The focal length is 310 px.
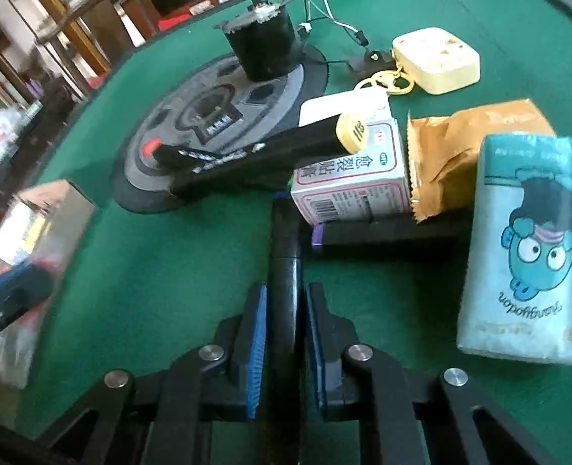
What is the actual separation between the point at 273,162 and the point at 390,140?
4.7cm

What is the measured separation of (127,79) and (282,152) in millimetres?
524

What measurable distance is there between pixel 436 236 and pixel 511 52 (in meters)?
0.185

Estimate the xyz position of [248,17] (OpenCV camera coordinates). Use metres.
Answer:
(-0.030, -0.174, 0.210)

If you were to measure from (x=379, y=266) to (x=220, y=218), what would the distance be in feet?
0.317

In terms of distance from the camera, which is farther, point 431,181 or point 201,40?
point 201,40

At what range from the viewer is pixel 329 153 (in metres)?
0.107

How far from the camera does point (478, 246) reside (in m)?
0.086

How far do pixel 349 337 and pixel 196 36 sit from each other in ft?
1.740

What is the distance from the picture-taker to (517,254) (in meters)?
0.076

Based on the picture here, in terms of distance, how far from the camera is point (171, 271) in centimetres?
17.4

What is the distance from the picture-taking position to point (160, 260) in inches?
7.23

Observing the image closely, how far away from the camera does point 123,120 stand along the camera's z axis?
1.150 ft

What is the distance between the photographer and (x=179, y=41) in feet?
1.527

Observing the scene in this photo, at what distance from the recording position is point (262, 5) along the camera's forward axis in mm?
210

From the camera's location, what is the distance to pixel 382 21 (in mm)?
241

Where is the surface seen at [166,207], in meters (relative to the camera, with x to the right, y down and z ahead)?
(-0.084, -0.017, 0.208)

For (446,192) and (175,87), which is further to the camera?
(175,87)

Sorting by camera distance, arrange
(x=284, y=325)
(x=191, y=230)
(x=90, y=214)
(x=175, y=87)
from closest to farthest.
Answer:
(x=284, y=325) < (x=191, y=230) < (x=90, y=214) < (x=175, y=87)

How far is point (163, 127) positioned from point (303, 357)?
0.259 meters

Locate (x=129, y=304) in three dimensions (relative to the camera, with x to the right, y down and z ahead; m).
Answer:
(-0.098, 0.046, 0.174)

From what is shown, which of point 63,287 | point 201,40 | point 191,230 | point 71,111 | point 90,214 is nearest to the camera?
point 191,230
